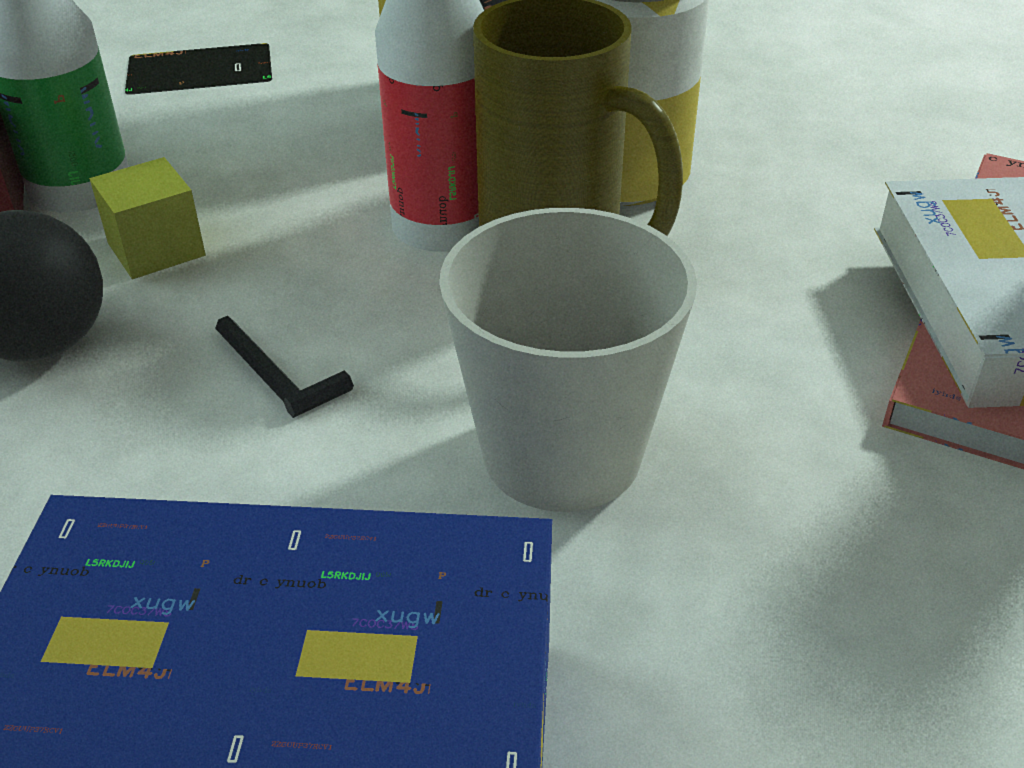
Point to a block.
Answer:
(148, 217)

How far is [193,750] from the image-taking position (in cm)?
27.4

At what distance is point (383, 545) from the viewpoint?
323 millimetres

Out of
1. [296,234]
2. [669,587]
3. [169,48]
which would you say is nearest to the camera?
[669,587]

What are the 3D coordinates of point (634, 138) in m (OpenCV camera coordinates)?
(0.058, -0.117, 0.544)

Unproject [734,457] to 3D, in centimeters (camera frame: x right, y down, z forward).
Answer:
(8.6, 2.8, 43.8)

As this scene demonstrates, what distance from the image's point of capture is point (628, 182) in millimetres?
560

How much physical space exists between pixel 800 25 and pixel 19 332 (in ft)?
1.720

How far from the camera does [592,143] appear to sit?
0.471 metres

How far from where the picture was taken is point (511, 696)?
0.285m

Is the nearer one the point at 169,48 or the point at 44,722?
the point at 44,722

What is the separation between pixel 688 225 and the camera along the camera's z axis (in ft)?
1.841

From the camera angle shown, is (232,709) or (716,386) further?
(716,386)

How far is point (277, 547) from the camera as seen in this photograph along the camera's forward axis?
1.060 feet

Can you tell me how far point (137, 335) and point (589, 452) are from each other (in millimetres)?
222

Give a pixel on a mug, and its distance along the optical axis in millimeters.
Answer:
(562, 111), 457 millimeters

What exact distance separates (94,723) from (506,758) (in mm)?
102

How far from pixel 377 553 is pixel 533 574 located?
4.5 cm

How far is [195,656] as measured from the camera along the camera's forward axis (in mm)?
295
